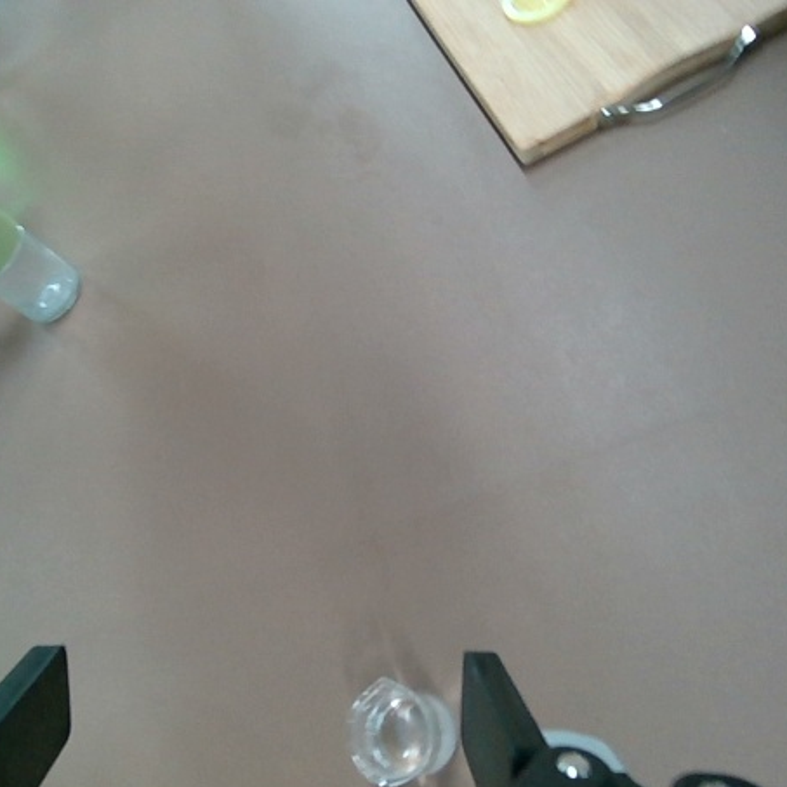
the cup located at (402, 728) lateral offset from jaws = 62mm right.
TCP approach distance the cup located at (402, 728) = 202mm.
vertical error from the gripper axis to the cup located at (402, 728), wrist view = 140mm down.
